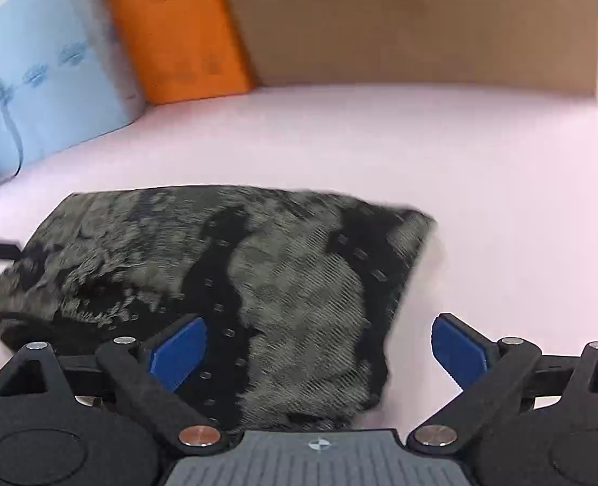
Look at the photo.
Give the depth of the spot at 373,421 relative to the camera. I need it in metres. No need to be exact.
0.18
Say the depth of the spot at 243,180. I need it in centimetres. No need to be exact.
35
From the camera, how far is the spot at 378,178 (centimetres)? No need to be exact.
31
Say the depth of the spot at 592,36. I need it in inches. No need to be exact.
10
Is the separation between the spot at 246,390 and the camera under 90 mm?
No
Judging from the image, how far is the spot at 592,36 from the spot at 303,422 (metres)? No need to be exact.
0.39
